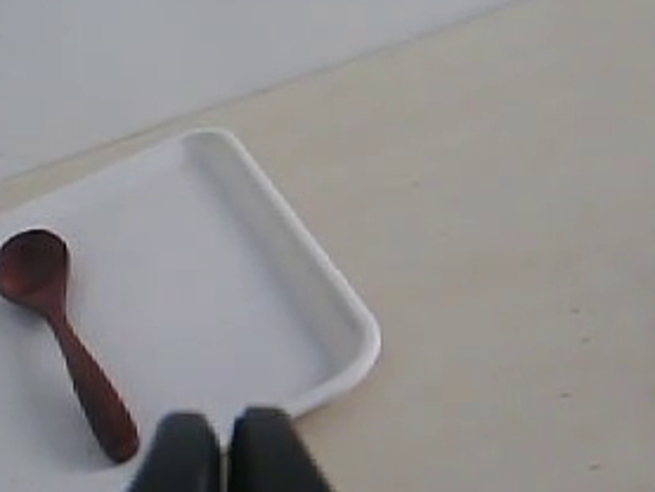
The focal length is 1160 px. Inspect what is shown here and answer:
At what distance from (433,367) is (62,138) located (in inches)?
13.06

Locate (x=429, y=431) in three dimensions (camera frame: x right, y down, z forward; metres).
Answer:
(0.035, 0.064, 0.415)

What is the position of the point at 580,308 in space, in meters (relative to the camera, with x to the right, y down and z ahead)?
(0.094, 0.023, 0.447)

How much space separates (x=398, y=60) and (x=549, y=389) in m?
0.297

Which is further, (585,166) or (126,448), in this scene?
(585,166)

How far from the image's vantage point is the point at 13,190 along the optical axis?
67.8 cm

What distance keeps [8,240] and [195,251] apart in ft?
0.333

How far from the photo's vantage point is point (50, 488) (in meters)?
0.446

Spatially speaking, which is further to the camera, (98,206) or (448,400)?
(98,206)

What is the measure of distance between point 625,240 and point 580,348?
64mm

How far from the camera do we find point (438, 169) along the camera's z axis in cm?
55.6

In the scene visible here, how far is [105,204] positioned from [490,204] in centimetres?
21.9

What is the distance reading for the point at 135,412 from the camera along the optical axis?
1.538 ft

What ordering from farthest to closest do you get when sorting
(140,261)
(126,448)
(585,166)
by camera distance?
(140,261)
(585,166)
(126,448)

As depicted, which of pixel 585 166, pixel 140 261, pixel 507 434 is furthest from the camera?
pixel 140 261

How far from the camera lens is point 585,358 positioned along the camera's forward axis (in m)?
0.423

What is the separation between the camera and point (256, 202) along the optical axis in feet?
1.867

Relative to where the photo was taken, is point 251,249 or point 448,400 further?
point 251,249

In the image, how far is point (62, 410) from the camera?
19.08 inches

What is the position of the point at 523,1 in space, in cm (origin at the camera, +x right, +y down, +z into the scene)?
(11.3, -14.2, 68.1)

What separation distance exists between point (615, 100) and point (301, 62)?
19.5 cm

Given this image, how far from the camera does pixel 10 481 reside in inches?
17.93

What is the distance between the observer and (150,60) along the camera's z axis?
664mm
